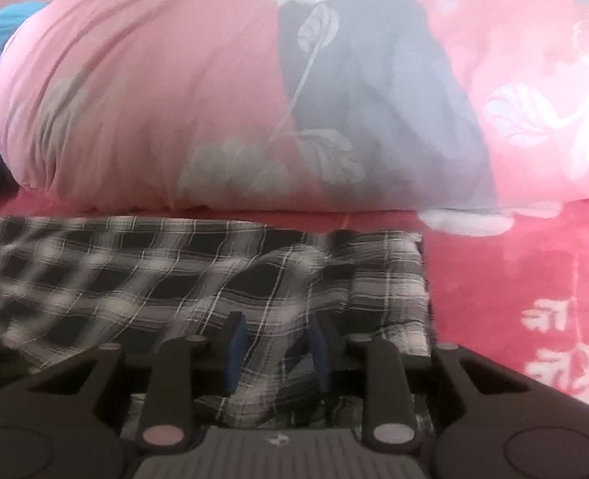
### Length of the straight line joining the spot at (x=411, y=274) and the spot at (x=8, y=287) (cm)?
32.8 cm

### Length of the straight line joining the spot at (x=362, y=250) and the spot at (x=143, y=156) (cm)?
22.4 cm

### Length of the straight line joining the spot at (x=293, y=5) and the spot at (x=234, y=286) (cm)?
24.7 cm

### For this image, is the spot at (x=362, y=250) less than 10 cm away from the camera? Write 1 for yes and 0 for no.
0

